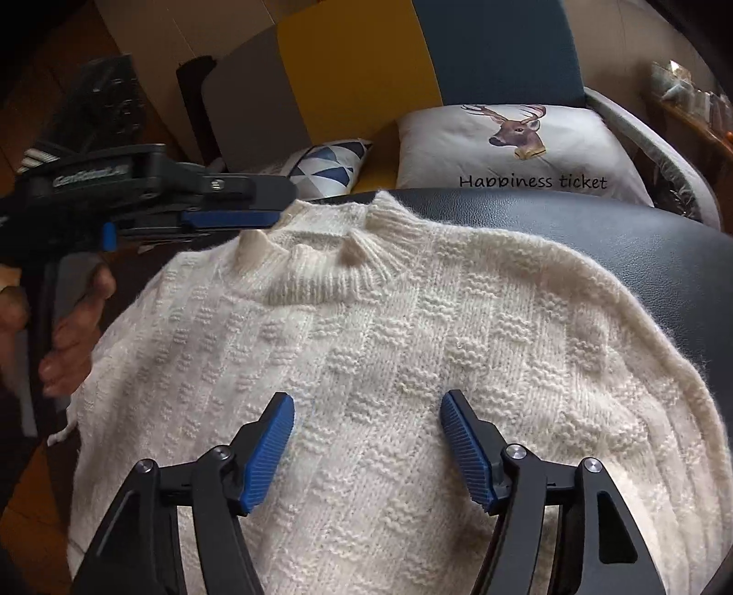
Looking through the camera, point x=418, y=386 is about 11.7cm away.
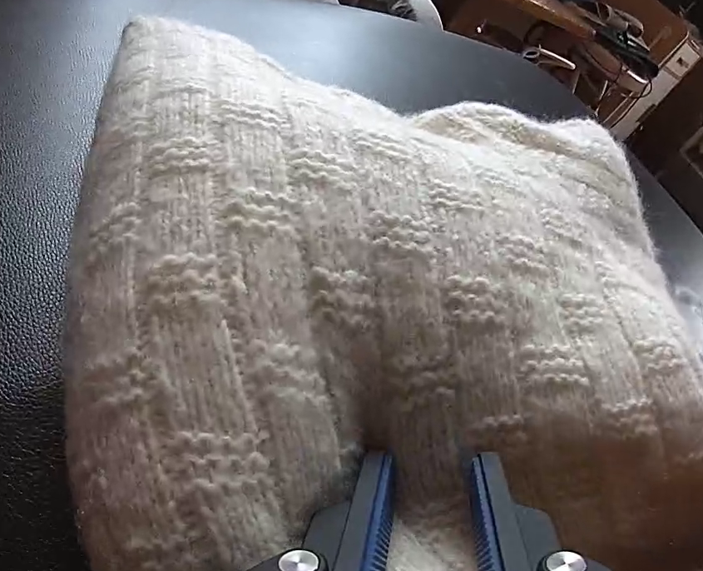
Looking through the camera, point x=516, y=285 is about 12.7cm away.
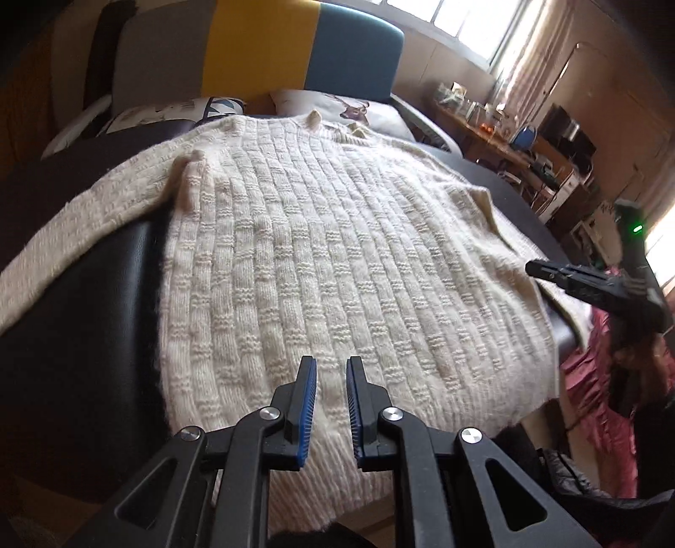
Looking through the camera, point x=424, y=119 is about 75.5cm away.
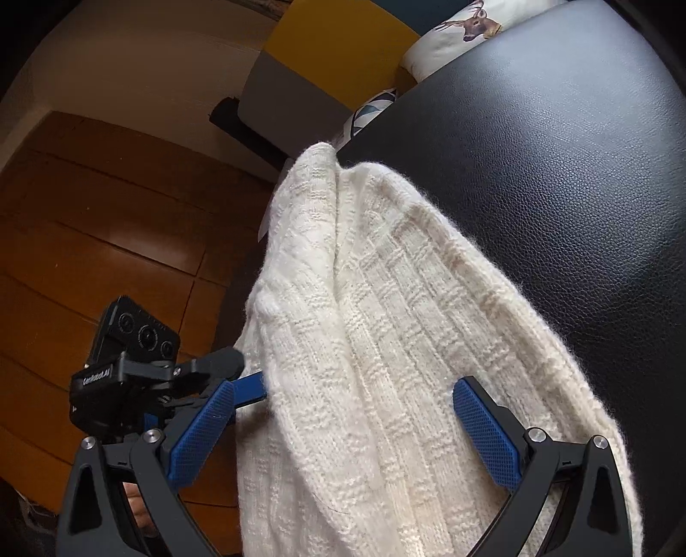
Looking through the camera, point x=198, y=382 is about 13.7cm away.
